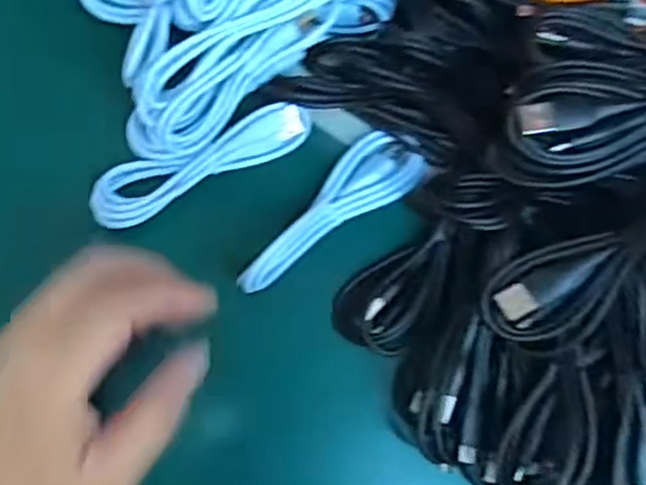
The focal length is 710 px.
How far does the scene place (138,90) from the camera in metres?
0.326

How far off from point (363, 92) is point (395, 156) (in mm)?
36

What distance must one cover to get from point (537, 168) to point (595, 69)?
5.1cm

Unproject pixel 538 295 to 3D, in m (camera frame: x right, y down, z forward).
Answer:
(0.087, 0.020, 0.322)

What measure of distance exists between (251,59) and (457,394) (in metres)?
0.179

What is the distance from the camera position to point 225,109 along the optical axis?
0.352m

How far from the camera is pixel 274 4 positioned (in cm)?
33.6

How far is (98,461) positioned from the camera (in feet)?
0.887

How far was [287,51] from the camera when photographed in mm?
348

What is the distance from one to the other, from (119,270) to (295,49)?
144mm

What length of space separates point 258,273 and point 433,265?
0.083 metres

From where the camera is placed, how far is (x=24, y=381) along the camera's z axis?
25.5 cm

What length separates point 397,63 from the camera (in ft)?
1.210

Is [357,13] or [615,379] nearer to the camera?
[615,379]

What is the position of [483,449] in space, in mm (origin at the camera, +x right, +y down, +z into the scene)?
(67, 89, 340)

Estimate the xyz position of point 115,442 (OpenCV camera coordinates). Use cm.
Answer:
(-8.2, 7.8, 27.6)

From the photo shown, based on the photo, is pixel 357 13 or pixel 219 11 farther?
pixel 357 13

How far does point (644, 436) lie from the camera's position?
0.320 metres

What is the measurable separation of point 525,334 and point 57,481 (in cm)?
20.1

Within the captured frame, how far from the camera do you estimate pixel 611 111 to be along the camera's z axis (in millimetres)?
302
